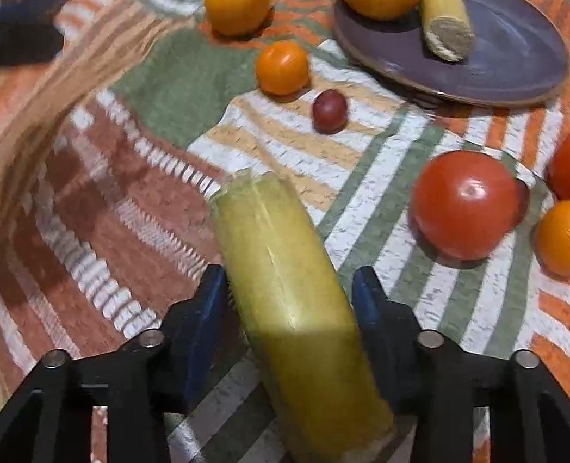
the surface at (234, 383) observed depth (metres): 0.114
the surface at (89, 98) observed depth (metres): 0.199
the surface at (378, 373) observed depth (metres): 0.079
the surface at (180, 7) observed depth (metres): 0.258
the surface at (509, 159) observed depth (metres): 0.151
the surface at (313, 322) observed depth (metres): 0.099
